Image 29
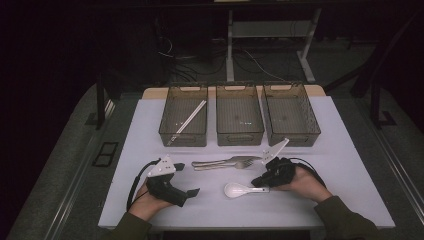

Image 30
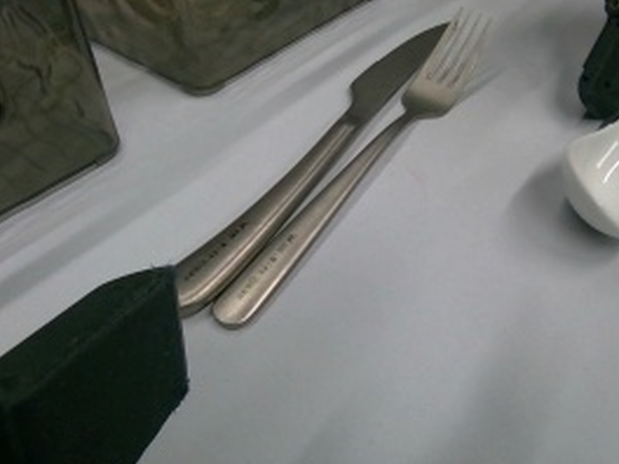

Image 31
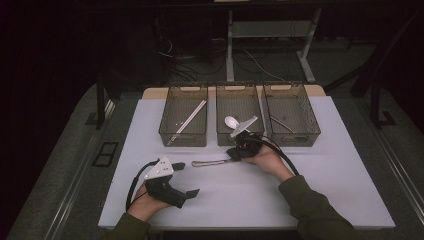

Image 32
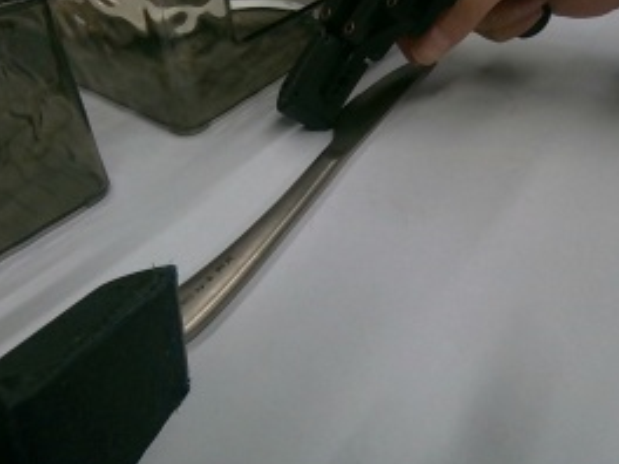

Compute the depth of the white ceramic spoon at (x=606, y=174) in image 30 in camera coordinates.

7.0 in

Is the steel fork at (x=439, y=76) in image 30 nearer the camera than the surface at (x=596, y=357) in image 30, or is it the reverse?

the surface at (x=596, y=357) in image 30

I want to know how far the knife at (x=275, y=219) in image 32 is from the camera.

8.0 in

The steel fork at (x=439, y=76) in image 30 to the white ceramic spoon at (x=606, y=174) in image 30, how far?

4.1 in

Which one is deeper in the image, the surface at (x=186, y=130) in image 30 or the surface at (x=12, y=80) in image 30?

the surface at (x=186, y=130) in image 30

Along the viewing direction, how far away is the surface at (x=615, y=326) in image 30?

6.2 in

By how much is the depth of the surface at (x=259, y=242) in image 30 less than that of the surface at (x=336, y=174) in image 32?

1.9 in

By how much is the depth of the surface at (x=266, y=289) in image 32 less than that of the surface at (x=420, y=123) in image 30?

1.8 in

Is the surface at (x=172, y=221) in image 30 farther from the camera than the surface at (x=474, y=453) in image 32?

yep

